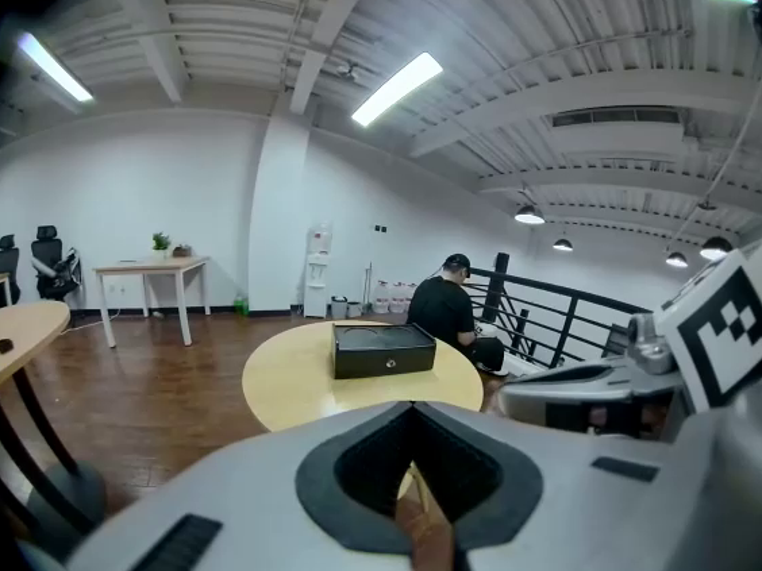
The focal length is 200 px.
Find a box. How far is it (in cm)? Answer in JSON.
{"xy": [384, 351], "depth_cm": 43.7}
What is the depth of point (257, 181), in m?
1.866
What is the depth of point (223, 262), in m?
2.026
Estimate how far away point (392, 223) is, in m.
3.224
